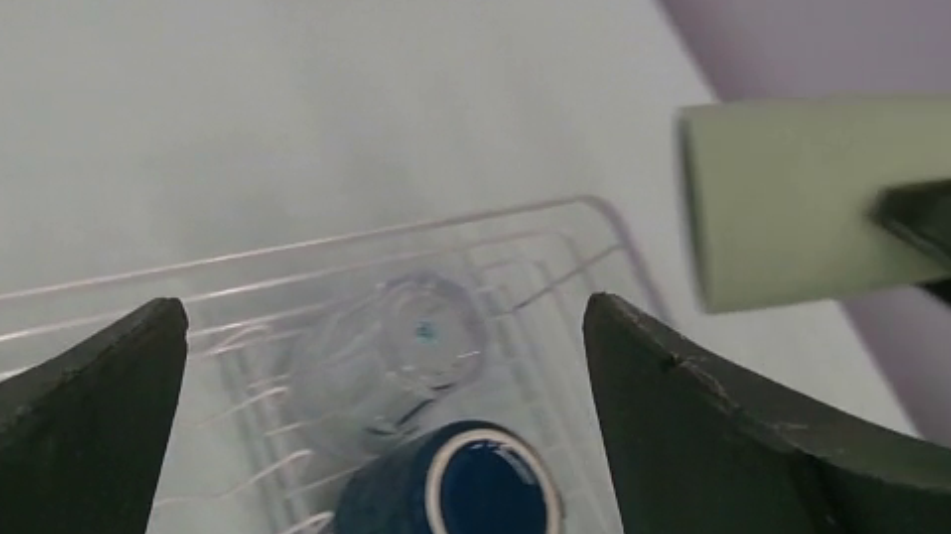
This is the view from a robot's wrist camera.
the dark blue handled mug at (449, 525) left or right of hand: right
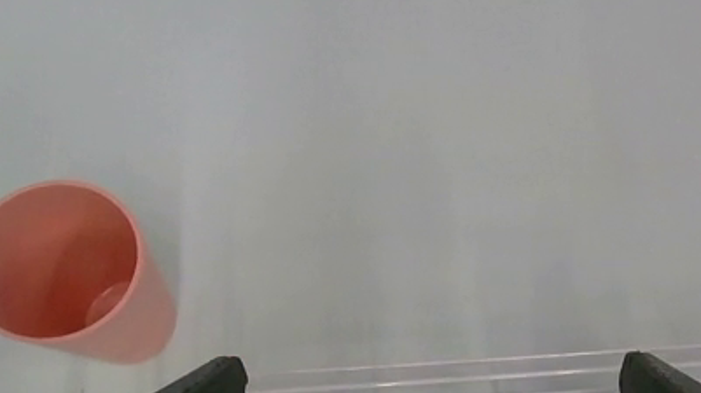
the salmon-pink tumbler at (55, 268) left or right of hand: left
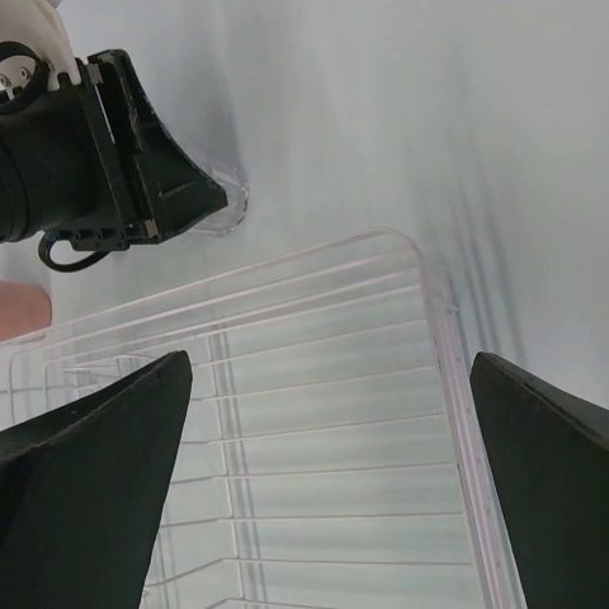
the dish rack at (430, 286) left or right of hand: right
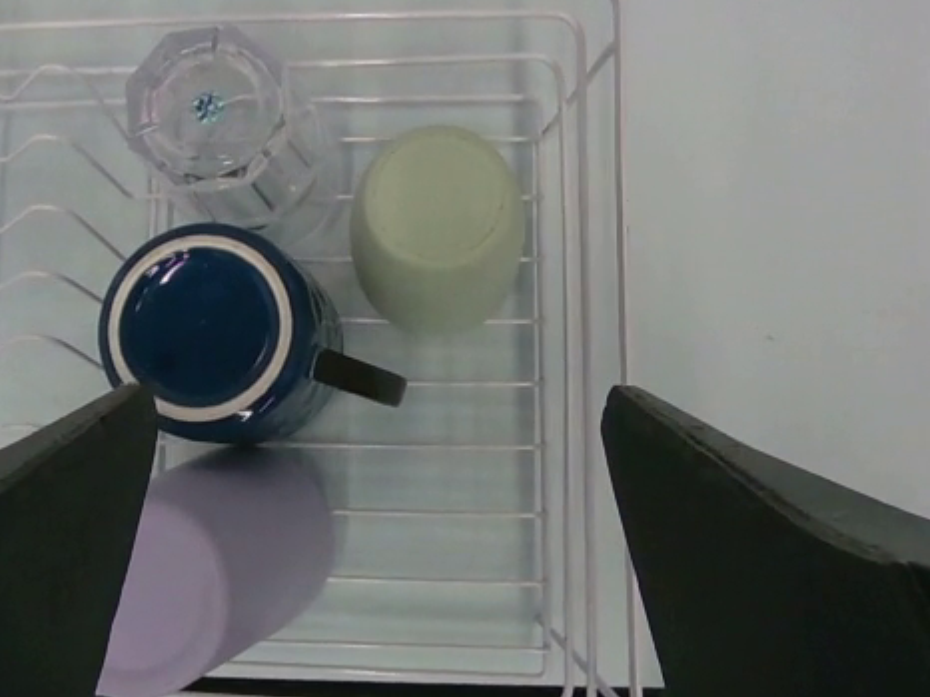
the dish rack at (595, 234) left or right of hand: right
